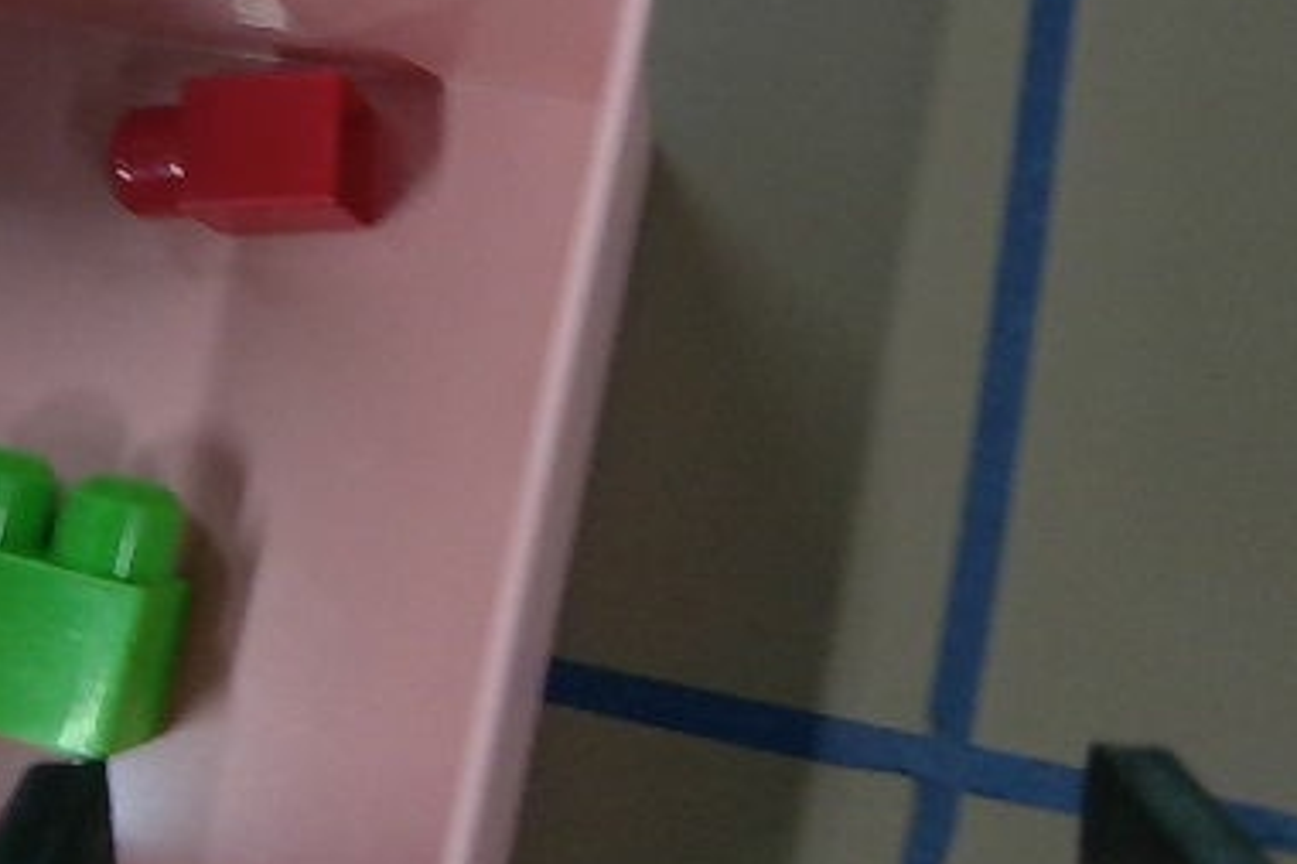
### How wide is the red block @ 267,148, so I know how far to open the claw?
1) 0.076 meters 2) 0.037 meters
2) 0.037 meters

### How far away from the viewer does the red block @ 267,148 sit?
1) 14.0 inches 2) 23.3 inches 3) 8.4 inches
1) 14.0 inches

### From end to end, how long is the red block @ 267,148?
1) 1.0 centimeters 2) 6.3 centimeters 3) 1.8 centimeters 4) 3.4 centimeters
2) 6.3 centimeters

